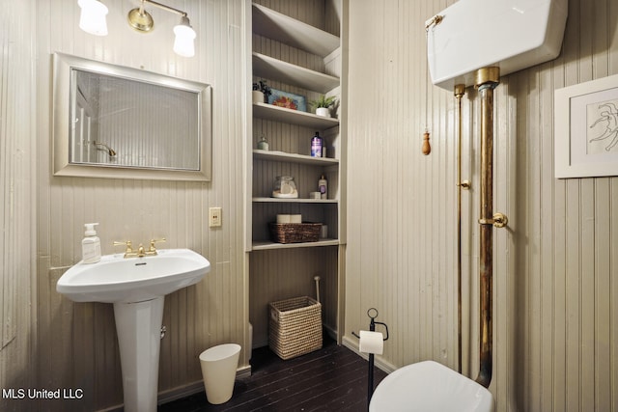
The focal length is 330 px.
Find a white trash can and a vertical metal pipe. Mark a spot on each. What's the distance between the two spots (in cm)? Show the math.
White trash can: pixel (219, 371), depth ≈ 142.9 cm
Vertical metal pipe: pixel (485, 221), depth ≈ 119.0 cm
Gap in the image plane ≈ 122.2 cm
Depth gap = 142.9 − 119.0 = 23.9 cm
Distance = √(gap in the image plane² + depth gap²) = √(122.2² + 23.9²) = 124.5 cm
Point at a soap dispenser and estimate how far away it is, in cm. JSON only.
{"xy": [91, 244], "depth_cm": 127.1}
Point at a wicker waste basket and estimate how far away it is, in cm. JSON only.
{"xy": [294, 327], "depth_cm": 180.0}
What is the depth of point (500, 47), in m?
1.10
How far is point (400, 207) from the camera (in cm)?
159.0
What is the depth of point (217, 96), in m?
1.60
